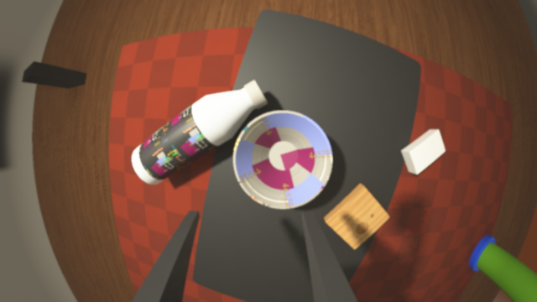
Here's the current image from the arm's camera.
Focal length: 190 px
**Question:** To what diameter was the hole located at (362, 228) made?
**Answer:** ~1.9 cm.

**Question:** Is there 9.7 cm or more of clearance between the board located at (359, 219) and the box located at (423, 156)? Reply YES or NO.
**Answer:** NO.

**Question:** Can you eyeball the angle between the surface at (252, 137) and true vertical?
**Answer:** ~30°.

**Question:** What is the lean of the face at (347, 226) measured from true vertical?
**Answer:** ~90°.

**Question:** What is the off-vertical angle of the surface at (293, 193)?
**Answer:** ~30°.

